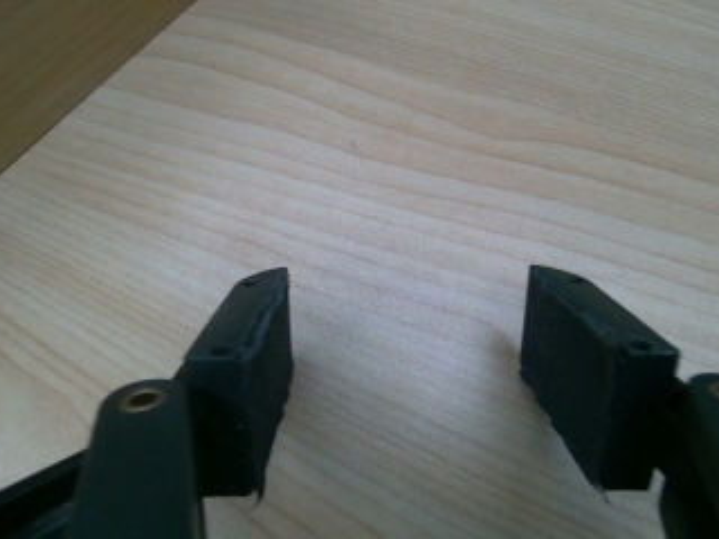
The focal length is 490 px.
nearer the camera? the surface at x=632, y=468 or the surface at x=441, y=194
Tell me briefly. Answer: The surface at x=632, y=468.
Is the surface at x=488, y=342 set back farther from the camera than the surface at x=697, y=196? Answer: no
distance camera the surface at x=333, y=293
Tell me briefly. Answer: It's about 117 millimetres away.
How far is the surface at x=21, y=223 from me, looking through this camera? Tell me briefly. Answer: Approximately 129 millimetres.
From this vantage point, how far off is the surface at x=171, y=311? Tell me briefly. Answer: Around 116 millimetres.
